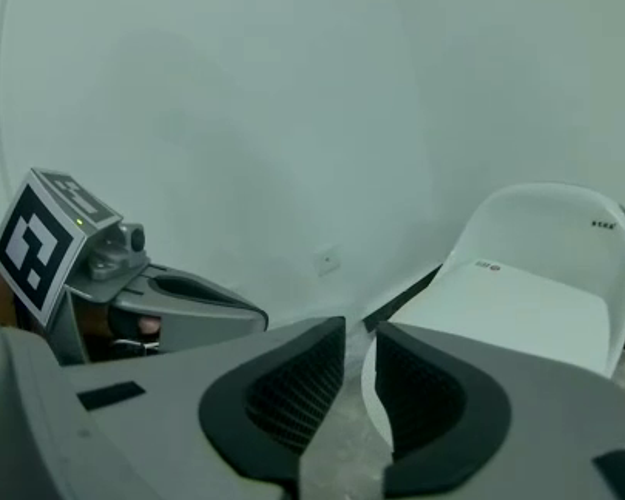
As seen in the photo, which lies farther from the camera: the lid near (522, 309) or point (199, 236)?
point (199, 236)
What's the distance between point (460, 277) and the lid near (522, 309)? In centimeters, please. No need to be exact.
approx. 15 cm
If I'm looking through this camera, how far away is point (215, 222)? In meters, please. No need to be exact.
approx. 0.63 m
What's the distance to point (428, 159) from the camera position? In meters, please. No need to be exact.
approx. 0.80 m
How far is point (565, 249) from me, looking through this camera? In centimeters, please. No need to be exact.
approx. 27 cm
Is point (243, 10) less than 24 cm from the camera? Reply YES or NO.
NO
